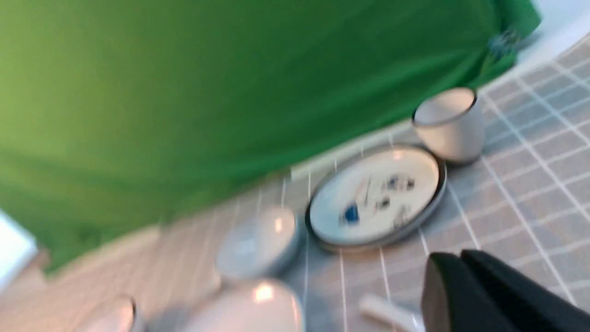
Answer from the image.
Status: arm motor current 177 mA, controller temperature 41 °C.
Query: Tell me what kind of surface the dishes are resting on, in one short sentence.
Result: They are on a greyish surface with a grid of pale lines.
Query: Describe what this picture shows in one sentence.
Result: A tilted, blurry view shows a white cup, a dark-rimmed plate with a blue and dark design, and other pale dishes on a checked surface, with a green cloth behind them.
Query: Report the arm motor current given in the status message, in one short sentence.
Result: The arm motor current is 177 mA.
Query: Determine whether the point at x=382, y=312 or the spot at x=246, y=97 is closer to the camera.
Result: the point at x=382, y=312
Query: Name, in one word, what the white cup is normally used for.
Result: Drinking
